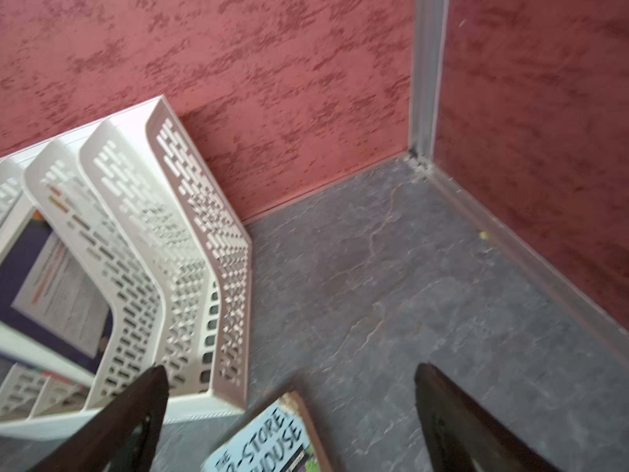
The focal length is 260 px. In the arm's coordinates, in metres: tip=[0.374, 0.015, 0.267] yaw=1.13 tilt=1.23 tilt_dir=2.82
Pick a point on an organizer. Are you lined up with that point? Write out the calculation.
Organizer: pixel (161, 223)
Spot straight below the gripper: (367, 456)
Error right in the picture ≈ -0.273 m
Error up in the picture ≈ 0.284 m
Picture right, in the arm's axes = (cos(yaw), sin(yaw)) = (cos(1.13), sin(1.13)) = (0.427, 0.904)
Picture up, in the arm's axes = (-sin(yaw), cos(yaw)) = (-0.904, 0.427)
Move = error right · picture right + error up · picture up = -0.273 · (0.427, 0.904) + 0.284 · (-0.904, 0.427) = (-0.373, -0.126) m
Goal = tip + move = (0.374, 0.015) + (-0.373, -0.126) = (0.001, -0.111) m
Length of the move = √((-0.373)² + (-0.126)²) = 0.394 m
Lined up (within 0.02 m)? 0.394 ≥ 0.02, so no
